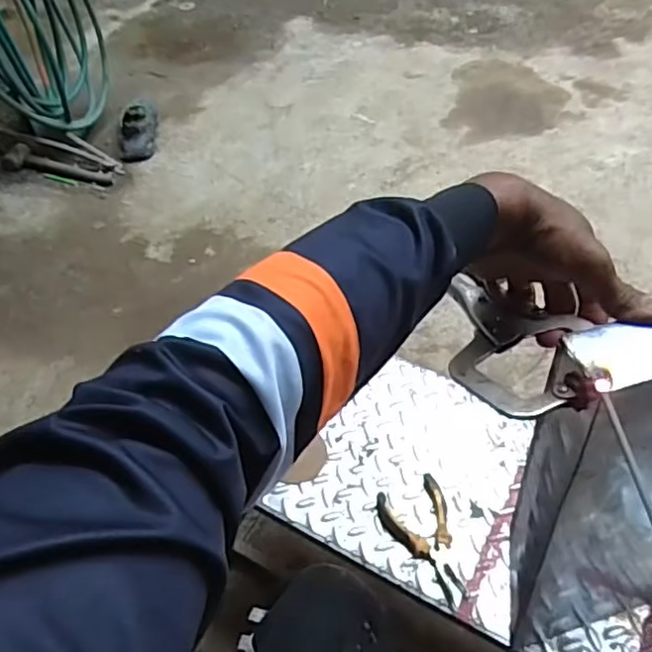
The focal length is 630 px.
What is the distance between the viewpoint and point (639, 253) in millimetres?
1498

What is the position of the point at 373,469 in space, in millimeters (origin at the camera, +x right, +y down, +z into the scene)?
(62, 189, 834)

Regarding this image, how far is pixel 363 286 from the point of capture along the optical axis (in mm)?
303

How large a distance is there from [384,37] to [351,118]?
53.6cm

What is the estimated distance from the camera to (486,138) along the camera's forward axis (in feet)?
5.952

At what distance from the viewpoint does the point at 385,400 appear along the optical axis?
2.941ft

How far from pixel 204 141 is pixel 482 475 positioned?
1.407m

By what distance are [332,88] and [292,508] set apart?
1575mm

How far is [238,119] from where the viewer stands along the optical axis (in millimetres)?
1959

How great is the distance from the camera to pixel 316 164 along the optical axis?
5.794 ft

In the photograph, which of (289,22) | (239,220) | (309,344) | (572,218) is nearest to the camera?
(309,344)

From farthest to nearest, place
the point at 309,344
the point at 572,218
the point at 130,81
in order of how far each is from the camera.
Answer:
the point at 130,81, the point at 572,218, the point at 309,344

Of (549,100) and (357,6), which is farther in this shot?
(357,6)

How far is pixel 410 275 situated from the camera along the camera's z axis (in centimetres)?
32.5

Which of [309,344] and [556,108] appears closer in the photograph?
[309,344]

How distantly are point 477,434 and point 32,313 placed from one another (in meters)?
1.081

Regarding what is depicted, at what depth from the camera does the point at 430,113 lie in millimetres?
1901

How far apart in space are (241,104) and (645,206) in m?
1.230

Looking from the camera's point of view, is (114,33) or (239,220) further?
(114,33)

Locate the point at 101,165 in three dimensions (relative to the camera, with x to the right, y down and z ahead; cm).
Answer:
(-64.3, -45.8, 180.8)

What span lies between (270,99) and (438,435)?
4.931 feet

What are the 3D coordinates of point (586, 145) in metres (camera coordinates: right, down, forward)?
(0.717, -0.499, 1.741)

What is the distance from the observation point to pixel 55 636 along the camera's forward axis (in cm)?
16.0
